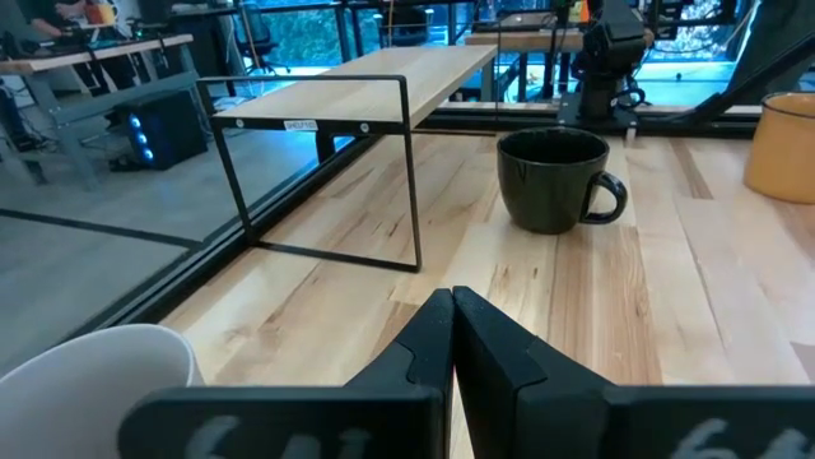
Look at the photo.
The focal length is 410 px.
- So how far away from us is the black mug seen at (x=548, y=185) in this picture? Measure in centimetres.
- 39.4 centimetres
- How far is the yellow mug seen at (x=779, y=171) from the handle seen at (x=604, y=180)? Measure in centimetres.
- 22.9 centimetres
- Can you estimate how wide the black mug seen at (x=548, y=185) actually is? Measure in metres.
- 0.101 metres
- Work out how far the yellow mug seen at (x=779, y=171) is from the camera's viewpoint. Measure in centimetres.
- 45.2 centimetres
